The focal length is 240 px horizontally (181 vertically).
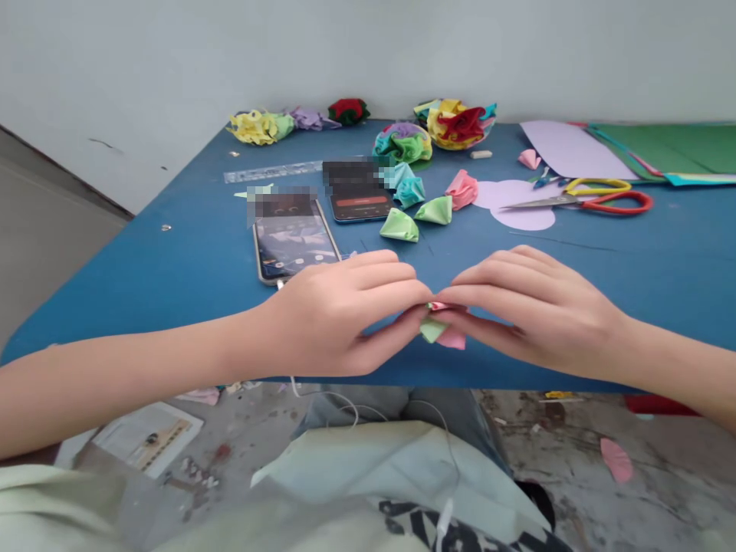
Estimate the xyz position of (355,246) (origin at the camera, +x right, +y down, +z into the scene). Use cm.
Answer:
(-1.3, -4.2, 26.6)

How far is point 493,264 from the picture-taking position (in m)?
0.123

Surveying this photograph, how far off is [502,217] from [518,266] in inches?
8.60

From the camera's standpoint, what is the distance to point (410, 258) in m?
0.254

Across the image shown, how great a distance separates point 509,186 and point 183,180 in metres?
0.461

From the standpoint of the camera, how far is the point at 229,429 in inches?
34.54

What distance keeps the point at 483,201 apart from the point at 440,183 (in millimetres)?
76

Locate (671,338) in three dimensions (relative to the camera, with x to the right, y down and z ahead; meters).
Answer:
(0.179, 0.049, 0.132)

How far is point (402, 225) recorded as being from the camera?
247 millimetres

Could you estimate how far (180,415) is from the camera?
3.035ft

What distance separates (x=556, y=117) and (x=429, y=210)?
0.541m

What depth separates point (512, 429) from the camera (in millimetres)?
837

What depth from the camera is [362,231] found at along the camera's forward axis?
28.2 centimetres

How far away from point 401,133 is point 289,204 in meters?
0.214

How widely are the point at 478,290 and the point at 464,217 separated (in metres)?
0.212

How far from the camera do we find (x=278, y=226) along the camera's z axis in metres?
0.275

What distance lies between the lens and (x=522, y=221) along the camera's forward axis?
28.7cm

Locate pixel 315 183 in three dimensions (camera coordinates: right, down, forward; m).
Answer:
(-0.073, -0.170, 0.343)
